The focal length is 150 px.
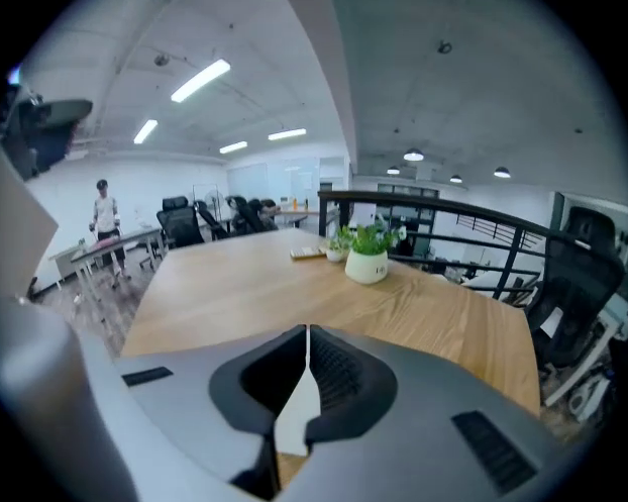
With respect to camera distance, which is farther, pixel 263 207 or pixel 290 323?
pixel 263 207

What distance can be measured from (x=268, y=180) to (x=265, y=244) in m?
5.487

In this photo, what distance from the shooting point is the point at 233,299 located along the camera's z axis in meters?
0.329

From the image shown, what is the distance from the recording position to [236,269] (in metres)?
0.475

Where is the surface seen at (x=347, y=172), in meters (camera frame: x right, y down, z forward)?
(1.128, -2.614, 4.666)

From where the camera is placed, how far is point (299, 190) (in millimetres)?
5202

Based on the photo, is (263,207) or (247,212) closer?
(247,212)

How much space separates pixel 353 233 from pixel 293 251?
0.270 m

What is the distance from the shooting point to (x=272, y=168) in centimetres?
514.1

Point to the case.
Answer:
[297,419]

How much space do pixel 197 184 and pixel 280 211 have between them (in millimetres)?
4991

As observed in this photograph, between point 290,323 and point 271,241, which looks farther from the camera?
point 271,241

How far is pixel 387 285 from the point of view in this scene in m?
0.390

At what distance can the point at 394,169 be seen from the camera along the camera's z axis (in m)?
5.331

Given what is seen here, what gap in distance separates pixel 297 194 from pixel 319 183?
0.884 meters

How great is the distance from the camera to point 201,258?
1.837ft

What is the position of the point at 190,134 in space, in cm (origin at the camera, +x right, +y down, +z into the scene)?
(-417.0, -393.6, 350.5)

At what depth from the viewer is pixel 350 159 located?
4.080 m
